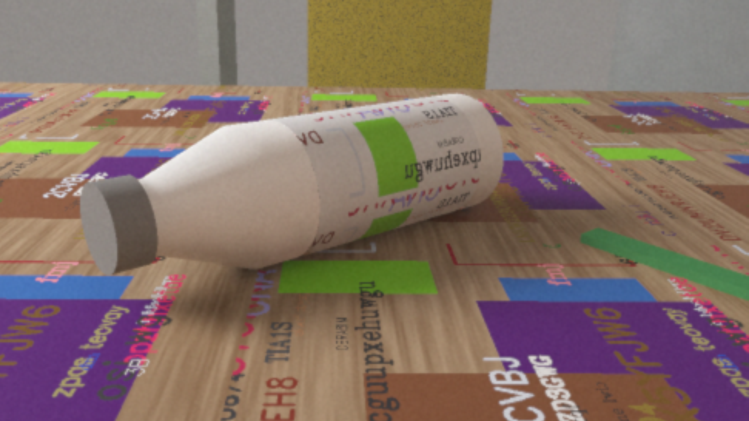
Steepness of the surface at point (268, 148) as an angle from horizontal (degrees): 36
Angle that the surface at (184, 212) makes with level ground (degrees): 72
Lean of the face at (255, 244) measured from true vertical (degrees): 22
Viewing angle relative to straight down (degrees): 71
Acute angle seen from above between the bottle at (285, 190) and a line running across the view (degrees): 42
